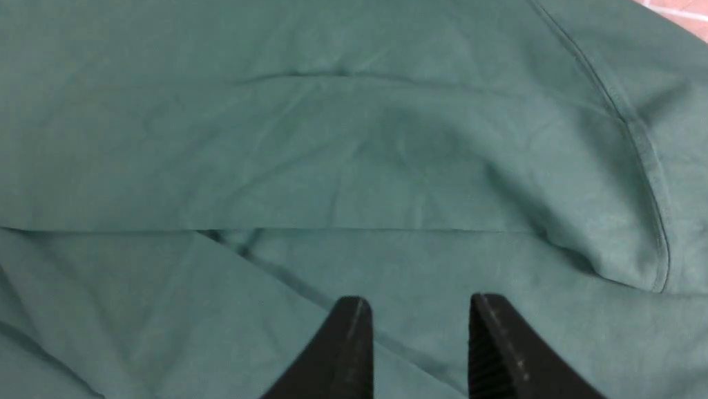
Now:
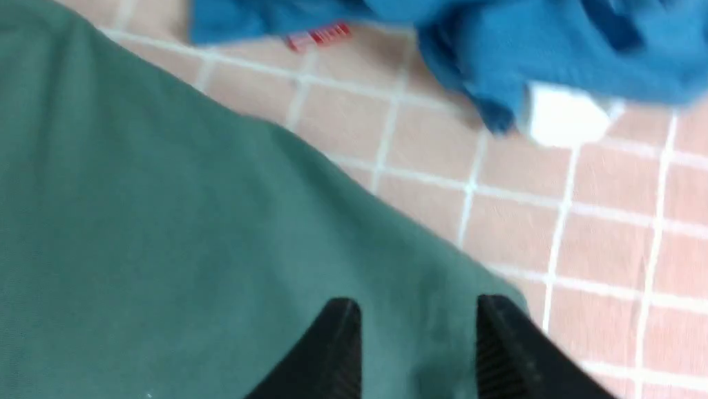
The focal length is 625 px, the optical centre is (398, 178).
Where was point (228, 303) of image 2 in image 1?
[589, 135]
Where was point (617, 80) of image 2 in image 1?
out of view
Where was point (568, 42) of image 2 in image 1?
out of view
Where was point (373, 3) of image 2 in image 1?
out of view
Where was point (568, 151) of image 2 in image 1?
out of view
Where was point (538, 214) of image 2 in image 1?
out of view
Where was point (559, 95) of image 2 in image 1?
out of view
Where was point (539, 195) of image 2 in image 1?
out of view
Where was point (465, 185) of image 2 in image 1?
out of view
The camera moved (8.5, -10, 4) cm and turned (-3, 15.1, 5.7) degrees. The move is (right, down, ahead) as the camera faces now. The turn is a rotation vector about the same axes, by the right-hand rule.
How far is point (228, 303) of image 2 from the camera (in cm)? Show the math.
Same point in image 1: (589, 135)
Lens distortion: small
Without the rotation = (589, 135) rotated by (3, -15.1, -5.7) degrees = (413, 94)
Disparity in y = 94 - 303 = -209 px
Pixels from centre = 94 - 178 = -84 px
Depth = (focal length * move down - pixels from centre * move ahead) / disparity = (625 * (-10) - (-84) * 4) / (-209) = (-6250 - (-336)) / (-209) = -5914 / (-209) = 28.3 cm
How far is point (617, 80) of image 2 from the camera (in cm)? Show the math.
Same point in image 1: out of view, so can't triangulate
Depth by eye ≈ 27.0 cm
